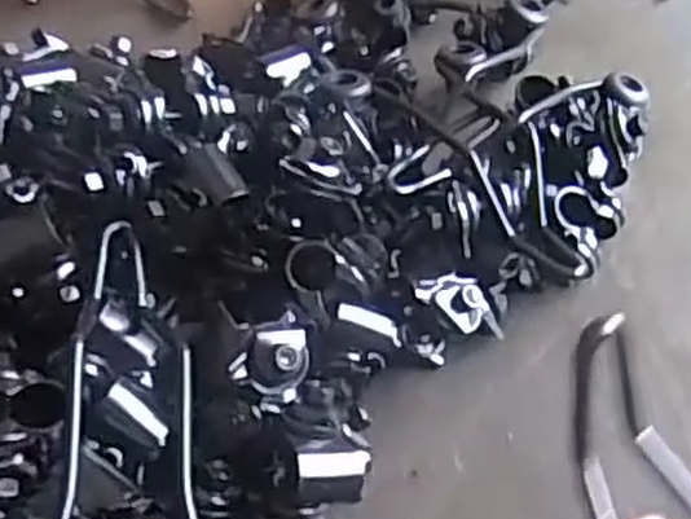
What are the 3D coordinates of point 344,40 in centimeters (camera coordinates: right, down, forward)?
(0.0, -15.4, 65.6)

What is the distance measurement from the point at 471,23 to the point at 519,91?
5.8 centimetres

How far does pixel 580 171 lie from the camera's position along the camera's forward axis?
567 mm

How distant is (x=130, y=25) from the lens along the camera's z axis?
767 mm

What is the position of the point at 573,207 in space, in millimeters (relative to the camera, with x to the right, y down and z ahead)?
(130, -30, 521)

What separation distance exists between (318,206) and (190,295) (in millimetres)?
84

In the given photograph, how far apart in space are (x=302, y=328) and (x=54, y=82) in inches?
8.47

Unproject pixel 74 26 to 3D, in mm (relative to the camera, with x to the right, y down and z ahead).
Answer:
(-215, -189, 786)

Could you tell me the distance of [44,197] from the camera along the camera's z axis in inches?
18.17

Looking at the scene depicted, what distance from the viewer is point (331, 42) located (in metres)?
0.65

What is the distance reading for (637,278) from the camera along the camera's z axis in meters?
0.52

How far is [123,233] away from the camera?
0.48m

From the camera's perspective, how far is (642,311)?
0.51 meters

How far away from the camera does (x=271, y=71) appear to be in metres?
0.62

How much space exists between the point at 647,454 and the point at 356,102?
32.1cm

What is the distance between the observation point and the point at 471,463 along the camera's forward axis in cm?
48.3
